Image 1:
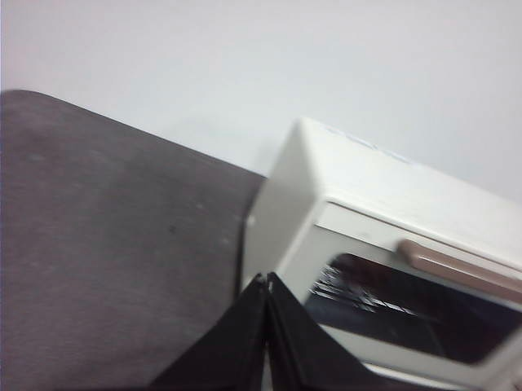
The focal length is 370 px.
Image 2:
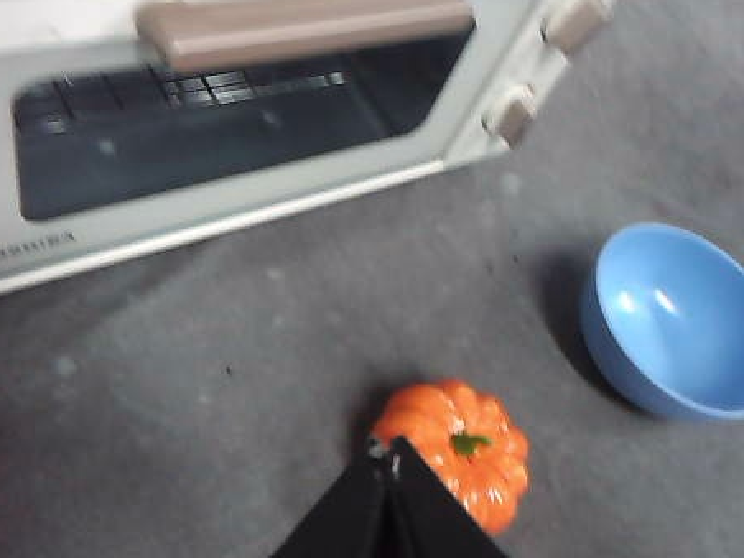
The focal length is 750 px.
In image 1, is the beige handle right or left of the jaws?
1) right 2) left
1
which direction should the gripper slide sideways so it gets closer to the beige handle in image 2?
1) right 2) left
2
